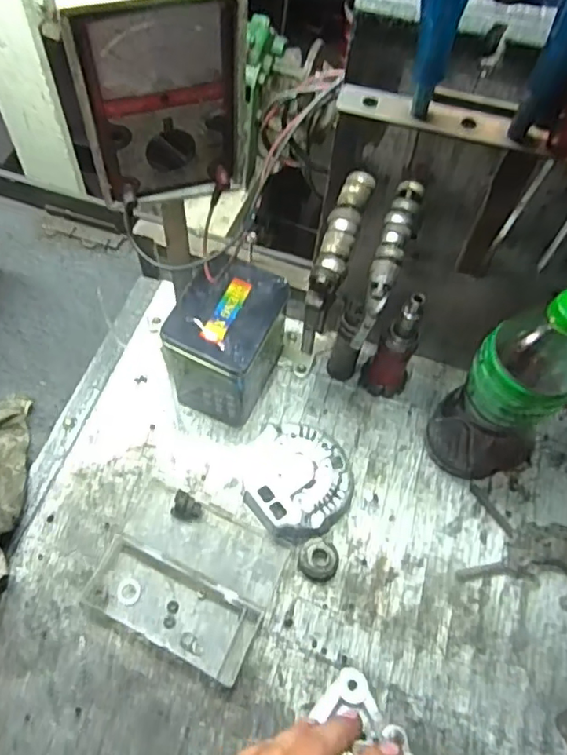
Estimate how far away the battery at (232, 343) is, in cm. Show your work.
Edges: (256, 266), (188, 408)
Physical span ≈ 16.9 cm
Span in pixels = √((256 − 188)² + (408 − 266)²) = 157 px
Focal length ≈ 590 px
Depth = focal length × physical span ÷ span in pixels = 590 × 16.9 ÷ 157 = 63.5 cm
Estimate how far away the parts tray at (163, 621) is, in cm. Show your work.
Edges: (99, 565), (248, 651)
Physical span ≈ 16.0 cm
Span in pixels = √((248 − 99)² + (651 − 565)²) = 172 px
Depth = focal length × physical span ÷ span in pixels = 590 × 16.0 ÷ 172 = 54.9 cm
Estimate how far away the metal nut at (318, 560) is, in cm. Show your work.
Edges: (319, 537), (319, 583)
Physical span ≈ 4.4 cm
Span in pixels = 583 − 537 = 46 px
Depth = focal length × physical span ÷ span in pixels = 590 × 4.4 ÷ 46 = 56.4 cm
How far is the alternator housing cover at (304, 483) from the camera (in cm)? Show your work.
Edges: (293, 423), (293, 543)
Physical span ≈ 12.3 cm
Span in pixels = 543 − 423 = 120 px
Depth = focal length × physical span ÷ span in pixels = 590 × 12.3 ÷ 120 = 60.5 cm
